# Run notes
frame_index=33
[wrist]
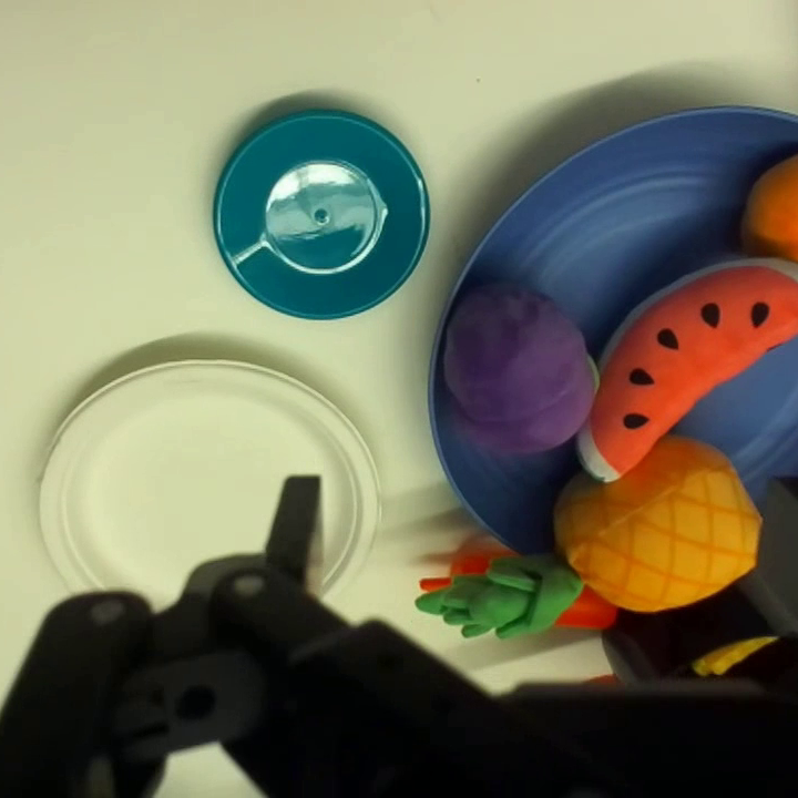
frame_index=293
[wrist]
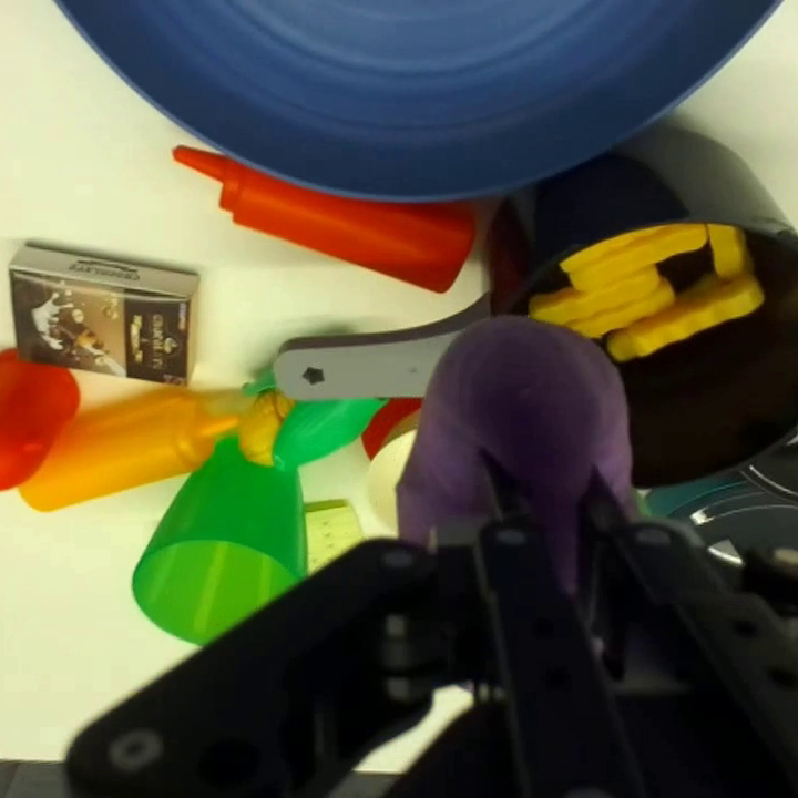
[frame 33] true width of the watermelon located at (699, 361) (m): 0.053
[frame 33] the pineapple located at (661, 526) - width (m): 0.095
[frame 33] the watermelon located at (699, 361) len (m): 0.124
